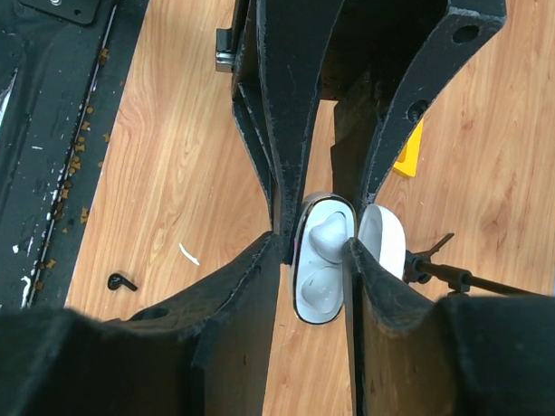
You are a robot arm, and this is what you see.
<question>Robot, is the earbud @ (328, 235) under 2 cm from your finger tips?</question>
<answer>yes</answer>
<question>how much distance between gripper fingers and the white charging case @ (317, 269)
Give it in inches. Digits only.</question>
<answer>0.4</answer>
